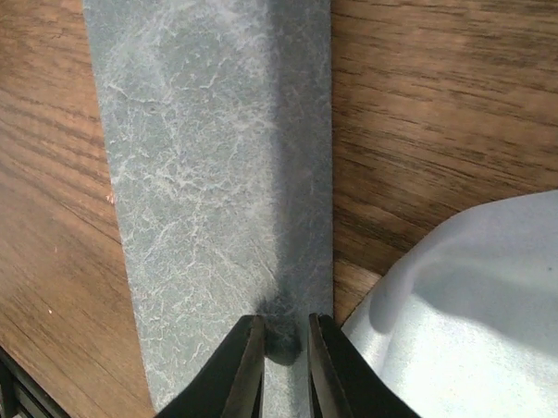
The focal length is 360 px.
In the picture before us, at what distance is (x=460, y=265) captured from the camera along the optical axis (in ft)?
0.317

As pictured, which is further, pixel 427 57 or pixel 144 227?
pixel 144 227

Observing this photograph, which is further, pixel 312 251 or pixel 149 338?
pixel 149 338

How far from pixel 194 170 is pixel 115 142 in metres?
0.033

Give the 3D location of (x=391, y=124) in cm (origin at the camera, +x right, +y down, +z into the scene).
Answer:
(3.1, -2.3, 9.9)

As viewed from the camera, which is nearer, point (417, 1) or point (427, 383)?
point (417, 1)

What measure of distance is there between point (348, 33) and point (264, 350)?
87 mm

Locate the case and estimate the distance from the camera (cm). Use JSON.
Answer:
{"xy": [207, 168], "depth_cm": 9.1}

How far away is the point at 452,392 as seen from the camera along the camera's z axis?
0.351 ft

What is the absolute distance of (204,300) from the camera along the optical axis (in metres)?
0.105

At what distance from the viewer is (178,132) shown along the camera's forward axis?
3.68 inches

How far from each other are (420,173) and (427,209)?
0.010m

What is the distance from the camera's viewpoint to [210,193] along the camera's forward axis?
0.304ft

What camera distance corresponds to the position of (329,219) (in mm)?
109

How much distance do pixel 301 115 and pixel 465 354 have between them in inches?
3.19

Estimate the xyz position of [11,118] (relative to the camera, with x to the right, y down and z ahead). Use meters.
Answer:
(-0.157, -0.053, 0.209)

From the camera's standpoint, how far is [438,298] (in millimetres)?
102

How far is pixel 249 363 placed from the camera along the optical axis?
7.3cm
